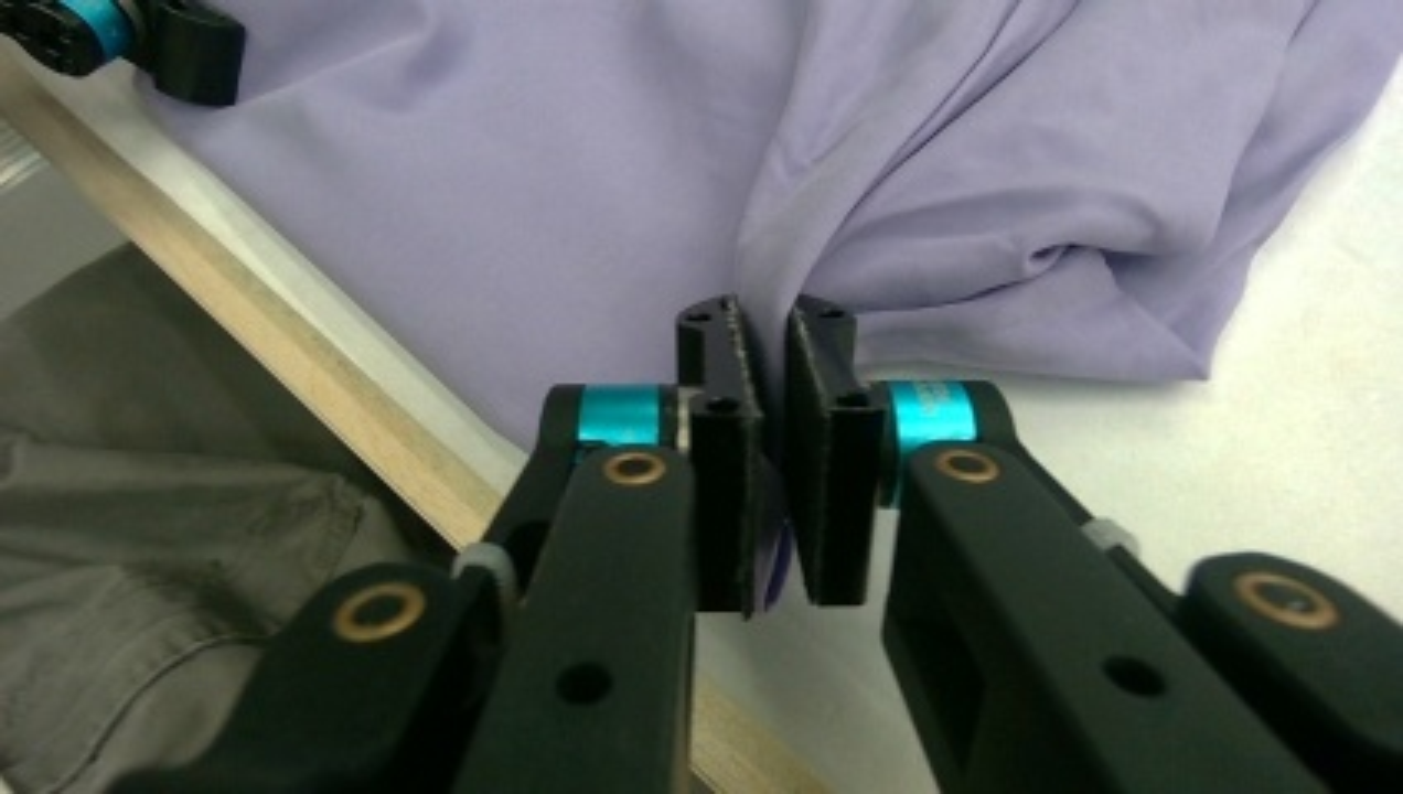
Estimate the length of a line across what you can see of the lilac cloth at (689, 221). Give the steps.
True size ~ 17.1 cm
Edge pixels: (269, 221), (1278, 221)
Size in the image = 1278 - 269 = 1009 px
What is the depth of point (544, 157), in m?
0.128
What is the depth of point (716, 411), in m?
0.074
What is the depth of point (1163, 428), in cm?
10.7
